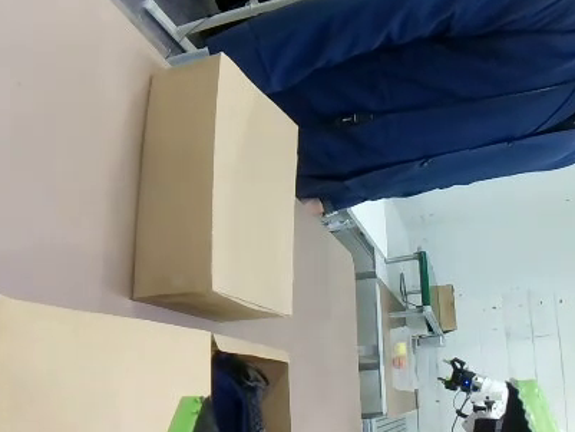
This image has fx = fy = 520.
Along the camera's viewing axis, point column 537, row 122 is 29.4 in out.
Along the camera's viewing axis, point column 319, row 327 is 37.4 in out.
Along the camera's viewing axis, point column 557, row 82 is 27.5 in out.
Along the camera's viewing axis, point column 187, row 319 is 21.4 in out.
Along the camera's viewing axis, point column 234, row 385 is 17.9 in out.
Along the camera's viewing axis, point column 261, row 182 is 21.6 in out.
